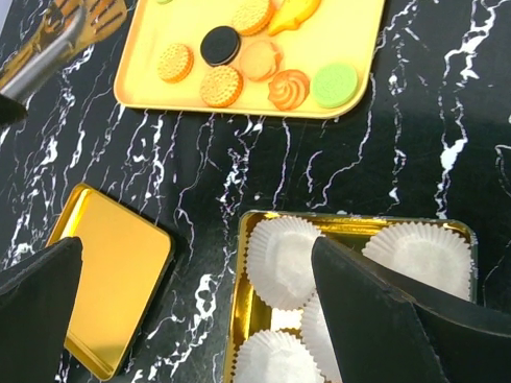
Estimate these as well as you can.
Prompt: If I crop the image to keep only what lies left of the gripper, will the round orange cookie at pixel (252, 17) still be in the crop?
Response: No.

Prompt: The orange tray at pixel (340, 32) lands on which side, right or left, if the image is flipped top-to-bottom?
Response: Right.

